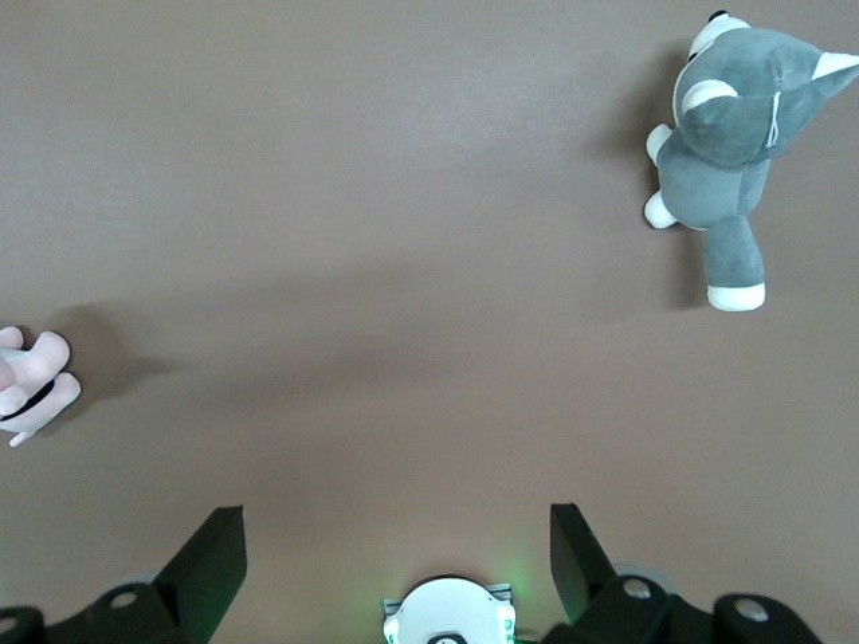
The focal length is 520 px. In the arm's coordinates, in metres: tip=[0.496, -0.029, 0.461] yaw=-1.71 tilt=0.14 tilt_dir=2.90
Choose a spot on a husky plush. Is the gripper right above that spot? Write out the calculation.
Husky plush: at (753, 86)
Where the gripper would land: (425, 275)
Offset right in the image ≈ 0.273 m
Offset up in the image ≈ 0.177 m
Image right, in the arm's axes = (cos(yaw), sin(yaw)) = (cos(-1.71), sin(-1.71)) = (-0.139, -0.990)
Image up, in the arm's axes = (-sin(yaw), cos(yaw)) = (0.990, -0.139)
Move = offset right * image right + offset up * image up = 0.273 * (-0.139, -0.990) + 0.177 * (0.990, -0.139) = (0.137, -0.295) m
Goal = tip + move = (0.496, -0.029) + (0.137, -0.295) = (0.633, -0.324) m
Length of the move = sqrt(0.137^2 + (-0.295)^2) = 0.325 m
Lined up (within 0.02 m)? 0.325 >= 0.02, so no
